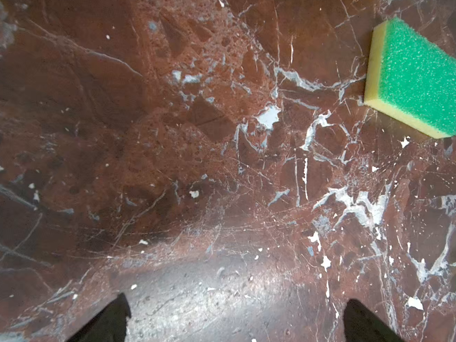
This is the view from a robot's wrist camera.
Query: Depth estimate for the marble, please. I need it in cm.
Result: 14.6
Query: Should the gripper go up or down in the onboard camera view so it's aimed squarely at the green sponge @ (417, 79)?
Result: up
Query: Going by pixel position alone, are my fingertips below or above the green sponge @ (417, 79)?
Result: below
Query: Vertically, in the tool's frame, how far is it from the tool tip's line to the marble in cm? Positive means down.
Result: -4.0
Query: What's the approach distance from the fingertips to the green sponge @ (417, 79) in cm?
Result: 16.4
